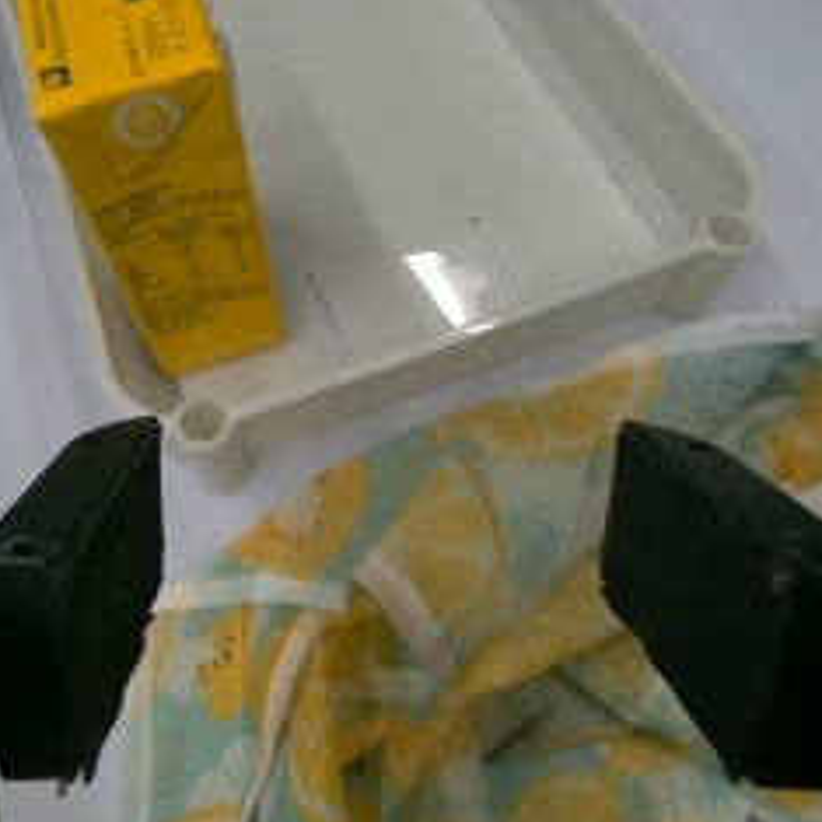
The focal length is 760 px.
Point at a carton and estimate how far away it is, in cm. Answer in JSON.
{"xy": [152, 187], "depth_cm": 18.1}
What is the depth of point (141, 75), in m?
0.156
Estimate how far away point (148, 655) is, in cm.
19.8
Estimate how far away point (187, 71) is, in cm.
15.6
